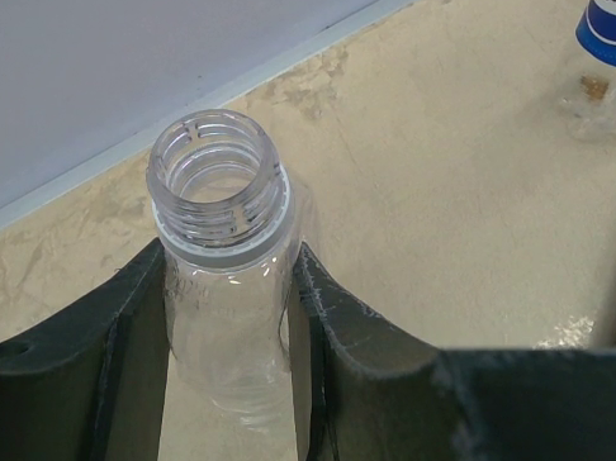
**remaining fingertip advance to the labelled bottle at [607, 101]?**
165 mm

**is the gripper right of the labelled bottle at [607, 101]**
no

